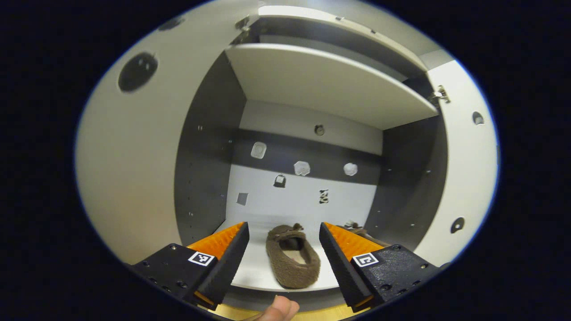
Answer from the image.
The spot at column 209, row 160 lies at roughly twenty-five centimetres from the camera.
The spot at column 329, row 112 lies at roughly forty centimetres from the camera.
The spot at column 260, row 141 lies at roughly forty centimetres from the camera.
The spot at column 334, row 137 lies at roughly forty centimetres from the camera.
